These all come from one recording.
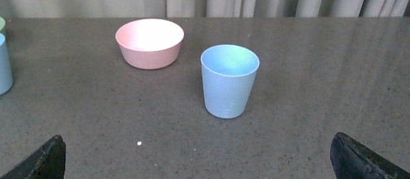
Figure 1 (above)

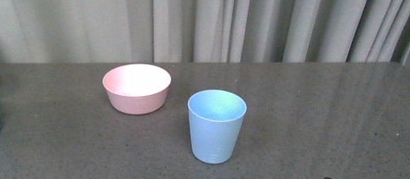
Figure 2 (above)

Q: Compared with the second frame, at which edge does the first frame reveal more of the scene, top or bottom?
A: bottom
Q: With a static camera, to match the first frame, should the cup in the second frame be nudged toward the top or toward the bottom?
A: toward the top
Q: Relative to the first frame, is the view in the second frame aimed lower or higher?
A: higher
